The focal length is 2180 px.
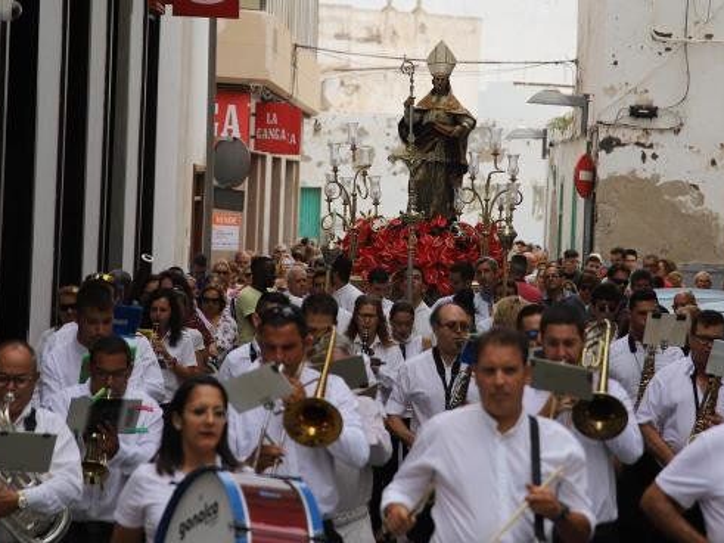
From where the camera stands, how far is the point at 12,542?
8.32 metres

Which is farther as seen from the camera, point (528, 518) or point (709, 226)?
point (709, 226)

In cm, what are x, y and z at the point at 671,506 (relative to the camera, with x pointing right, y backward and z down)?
(104, -734, 79)

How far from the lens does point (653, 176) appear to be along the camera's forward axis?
38.0 meters

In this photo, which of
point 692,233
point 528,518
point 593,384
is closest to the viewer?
point 528,518

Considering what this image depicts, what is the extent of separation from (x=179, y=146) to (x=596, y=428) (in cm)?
2125

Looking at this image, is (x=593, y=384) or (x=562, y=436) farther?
(x=593, y=384)

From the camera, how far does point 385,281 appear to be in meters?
17.9

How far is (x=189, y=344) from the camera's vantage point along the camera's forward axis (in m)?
13.8

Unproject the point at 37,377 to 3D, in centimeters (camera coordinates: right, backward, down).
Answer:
(-133, -899, 43)

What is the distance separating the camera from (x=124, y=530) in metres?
7.31

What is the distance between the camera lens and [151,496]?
23.6 ft

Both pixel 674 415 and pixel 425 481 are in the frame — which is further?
pixel 674 415

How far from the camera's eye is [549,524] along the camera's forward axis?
7.13 metres

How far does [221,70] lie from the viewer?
123 feet

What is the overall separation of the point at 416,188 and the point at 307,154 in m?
34.5

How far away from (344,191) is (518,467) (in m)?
16.9

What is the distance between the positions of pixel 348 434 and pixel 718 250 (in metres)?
30.7

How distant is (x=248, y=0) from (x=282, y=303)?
94.5 feet

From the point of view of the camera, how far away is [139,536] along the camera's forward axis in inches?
288

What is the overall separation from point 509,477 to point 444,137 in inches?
819

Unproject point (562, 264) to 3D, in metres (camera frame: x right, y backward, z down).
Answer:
(2.35, -25.49, -0.08)

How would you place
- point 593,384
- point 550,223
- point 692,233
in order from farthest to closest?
point 550,223 → point 692,233 → point 593,384
